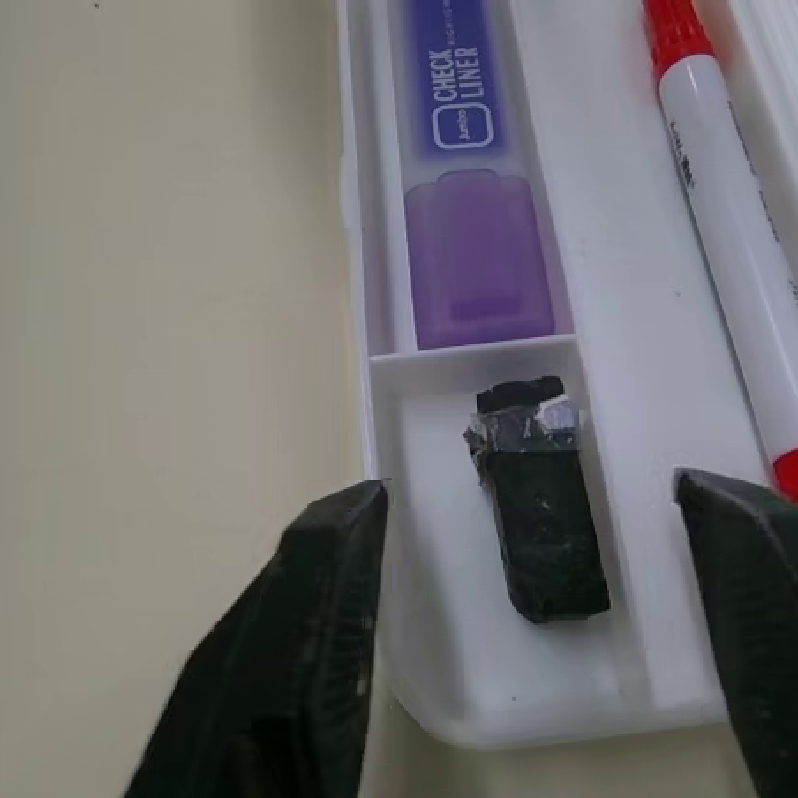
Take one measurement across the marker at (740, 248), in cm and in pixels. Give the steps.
True size ≈ 1.4 cm
Edge pixels: (709, 260), (777, 236)
Size in pixels = √((777 - 709)² + (260 - 236)²) = 72 px
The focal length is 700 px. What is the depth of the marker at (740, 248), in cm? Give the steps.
Distance = focal length · true size / size in pixels = 700 · 1.4 / 72 = 13.6 cm
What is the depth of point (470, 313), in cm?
13.3
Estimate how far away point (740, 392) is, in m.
0.141
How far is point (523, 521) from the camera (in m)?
0.118
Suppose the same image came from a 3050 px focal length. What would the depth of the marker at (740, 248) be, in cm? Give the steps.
Distance = focal length · true size / size in pixels = 3050 · 1.4 / 72 = 59.3 cm
